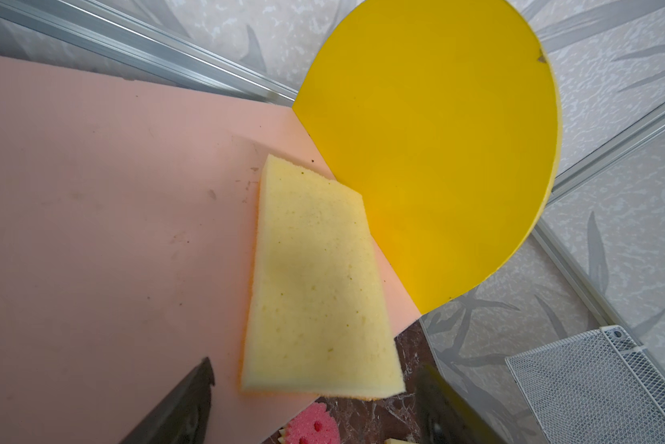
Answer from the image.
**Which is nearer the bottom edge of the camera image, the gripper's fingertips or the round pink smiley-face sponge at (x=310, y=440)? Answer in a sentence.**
The round pink smiley-face sponge at (x=310, y=440) is closer to the bottom edge than the gripper's fingertips.

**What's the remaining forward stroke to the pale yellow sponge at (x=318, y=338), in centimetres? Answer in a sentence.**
The gripper's remaining advance to be level with the pale yellow sponge at (x=318, y=338) is 2.1 cm.

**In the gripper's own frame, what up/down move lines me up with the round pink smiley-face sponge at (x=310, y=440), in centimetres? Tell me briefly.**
Go 40.7 cm down.

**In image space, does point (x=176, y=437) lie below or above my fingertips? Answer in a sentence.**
Point (x=176, y=437) appears below the fingertips in the 2D image.

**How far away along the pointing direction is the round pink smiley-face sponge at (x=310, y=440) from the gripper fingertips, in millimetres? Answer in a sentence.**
Projected onto the approach axis, the distance from the fingertips to the round pink smiley-face sponge at (x=310, y=440) comes to 189 mm.

